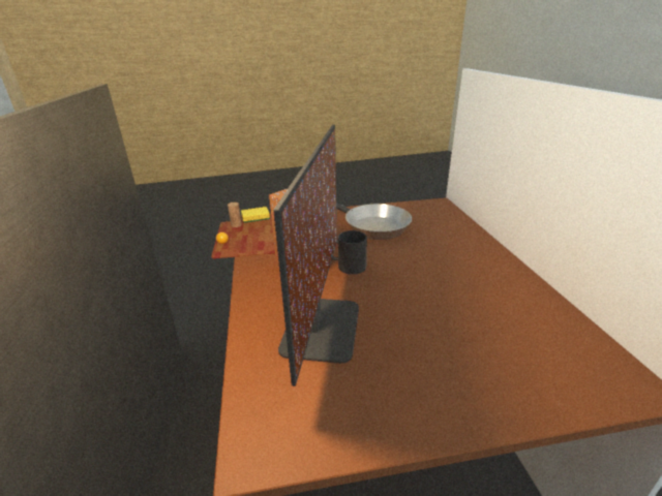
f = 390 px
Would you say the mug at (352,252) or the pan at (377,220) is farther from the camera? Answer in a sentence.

Of the mug at (352,252) and the pan at (377,220), the camera is farther from the pan.

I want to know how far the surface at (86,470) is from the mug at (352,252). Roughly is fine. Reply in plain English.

Straight-line distance, the surface at (86,470) to the mug at (352,252): 84 centimeters.

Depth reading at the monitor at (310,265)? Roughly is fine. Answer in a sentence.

The monitor at (310,265) lies at roughly 75 centimeters from the camera.

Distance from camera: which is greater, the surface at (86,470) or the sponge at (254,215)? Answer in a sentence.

Depth comparison of the surface at (86,470) and the sponge at (254,215): the farther is the sponge at (254,215).

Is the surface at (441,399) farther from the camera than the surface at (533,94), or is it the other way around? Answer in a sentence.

As for the surface at (441,399) and the surface at (533,94), the farther away is the surface at (533,94).

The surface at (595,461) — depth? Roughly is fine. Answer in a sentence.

The distance from the camera to the surface at (595,461) is 99 centimeters.

